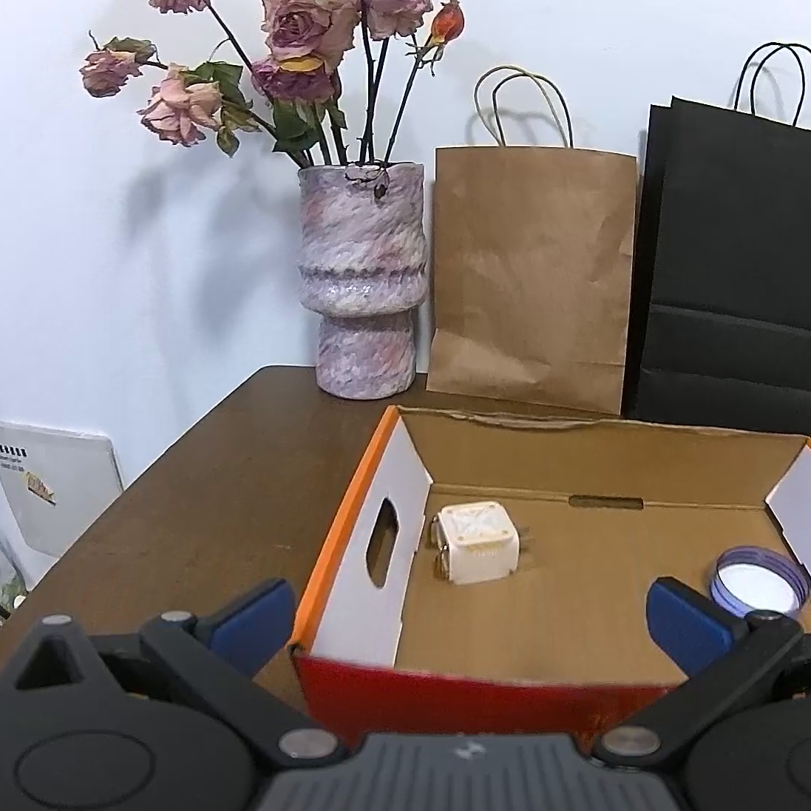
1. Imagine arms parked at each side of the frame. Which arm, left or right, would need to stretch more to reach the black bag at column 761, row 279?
Left
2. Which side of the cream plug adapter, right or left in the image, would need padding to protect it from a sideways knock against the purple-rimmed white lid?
Right
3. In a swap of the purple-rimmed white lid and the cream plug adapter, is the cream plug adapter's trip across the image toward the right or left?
Right
